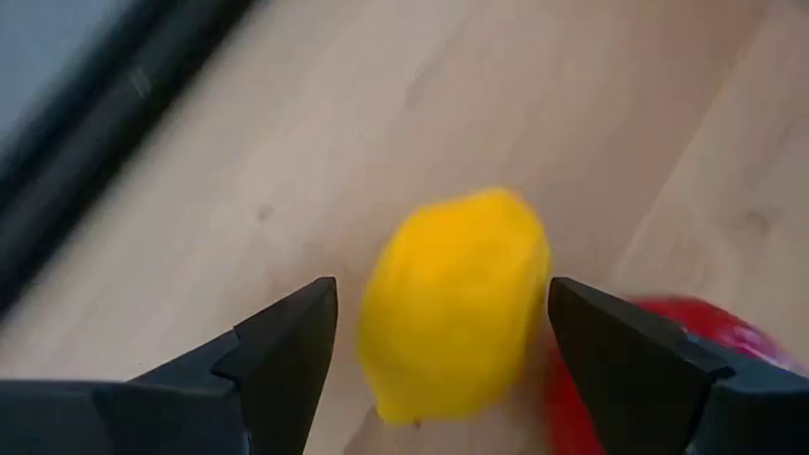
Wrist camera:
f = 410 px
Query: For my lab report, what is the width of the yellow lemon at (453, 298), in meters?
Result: 0.042 m
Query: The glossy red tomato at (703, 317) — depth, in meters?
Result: 0.116 m
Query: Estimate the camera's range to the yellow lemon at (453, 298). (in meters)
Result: 0.097 m
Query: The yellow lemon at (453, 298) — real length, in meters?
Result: 0.064 m
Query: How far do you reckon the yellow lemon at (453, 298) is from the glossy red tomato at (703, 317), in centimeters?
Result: 7.7 cm
